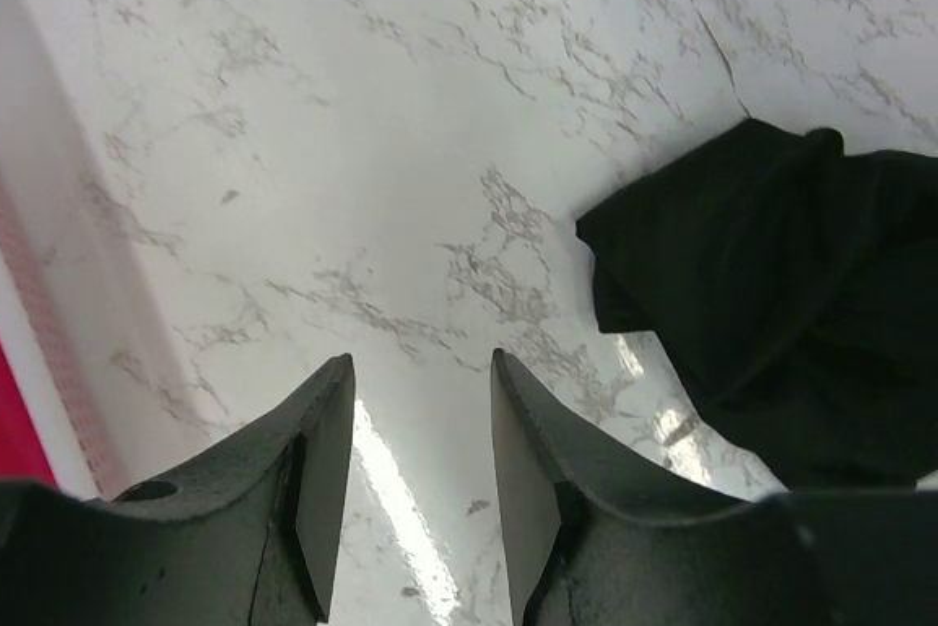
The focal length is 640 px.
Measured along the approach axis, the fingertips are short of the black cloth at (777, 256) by 14.2 centimetres.
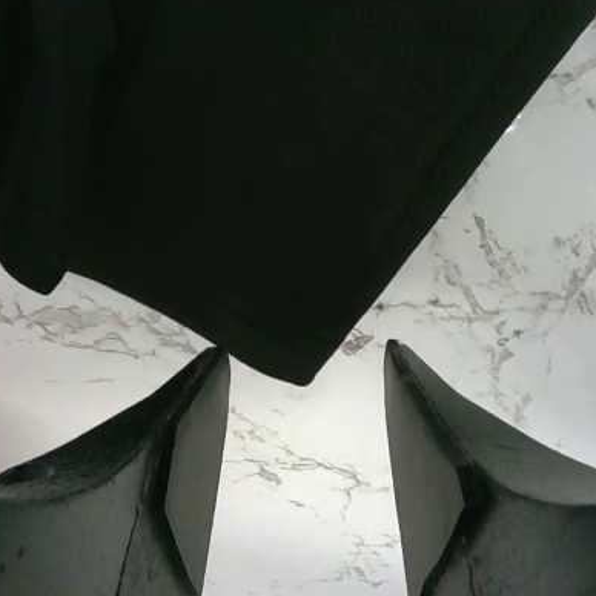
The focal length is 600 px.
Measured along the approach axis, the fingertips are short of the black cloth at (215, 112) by 3.5 centimetres.
